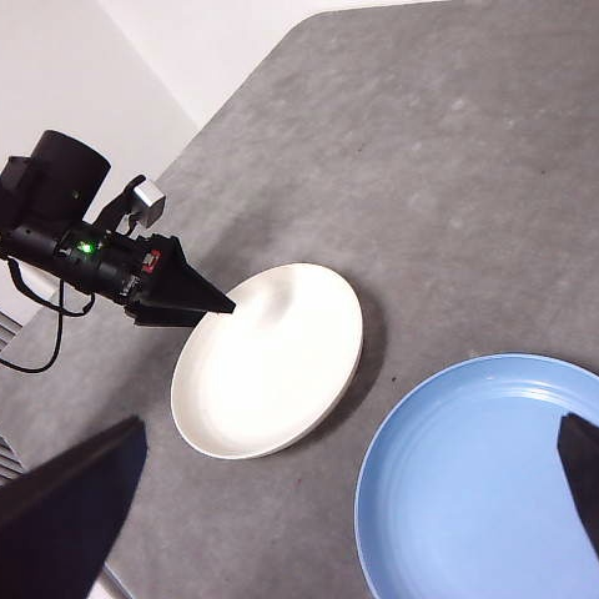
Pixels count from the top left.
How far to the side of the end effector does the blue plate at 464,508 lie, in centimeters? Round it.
right by 7cm
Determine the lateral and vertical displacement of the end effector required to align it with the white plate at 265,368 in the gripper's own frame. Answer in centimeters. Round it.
left by 8cm, down by 18cm
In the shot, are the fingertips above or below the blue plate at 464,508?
above
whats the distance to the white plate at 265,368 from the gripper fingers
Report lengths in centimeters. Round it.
41cm
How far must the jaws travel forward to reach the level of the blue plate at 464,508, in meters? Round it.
0.19m
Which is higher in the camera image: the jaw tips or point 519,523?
the jaw tips
